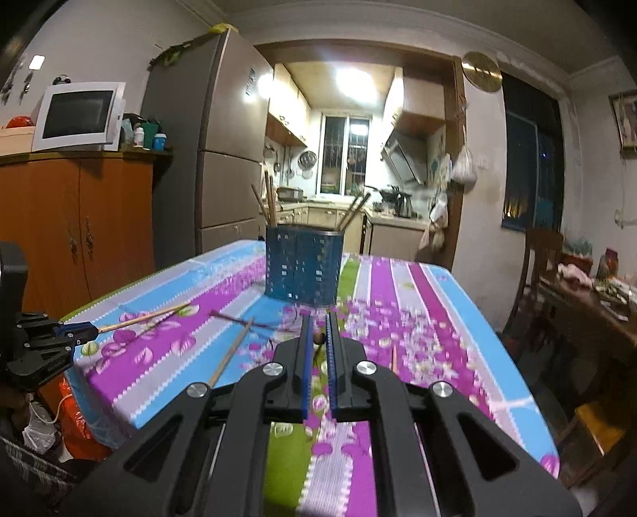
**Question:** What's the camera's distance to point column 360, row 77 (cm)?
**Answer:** 211.7 cm

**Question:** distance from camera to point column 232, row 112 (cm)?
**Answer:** 99.3 cm

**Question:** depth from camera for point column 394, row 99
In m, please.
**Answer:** 1.936 m

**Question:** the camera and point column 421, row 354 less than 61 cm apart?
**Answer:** yes

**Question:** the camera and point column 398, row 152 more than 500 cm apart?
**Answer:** no

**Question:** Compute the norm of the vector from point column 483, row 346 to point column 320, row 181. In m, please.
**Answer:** 3.652 m

